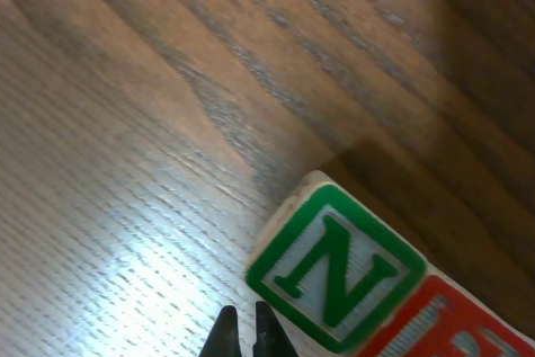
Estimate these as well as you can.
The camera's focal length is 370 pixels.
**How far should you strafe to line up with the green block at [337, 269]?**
Right: 2 cm

